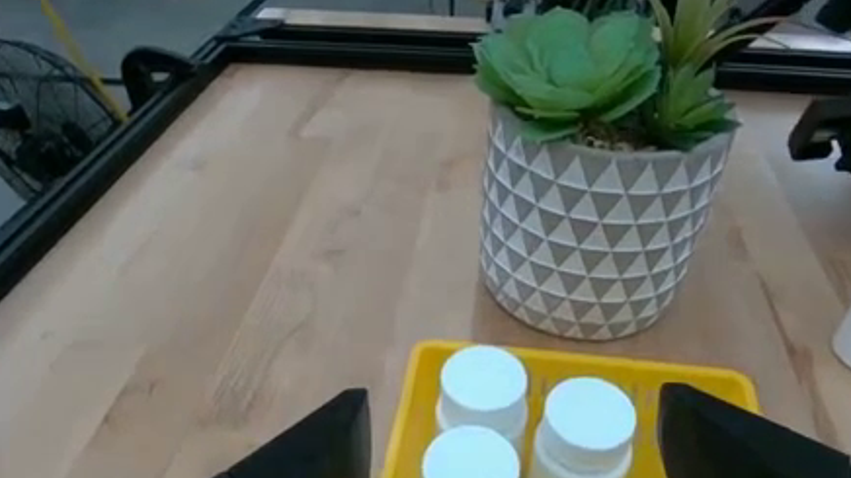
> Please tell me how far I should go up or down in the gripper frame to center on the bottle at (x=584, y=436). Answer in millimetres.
down: 74 mm
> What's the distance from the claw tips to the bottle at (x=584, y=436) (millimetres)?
137 mm
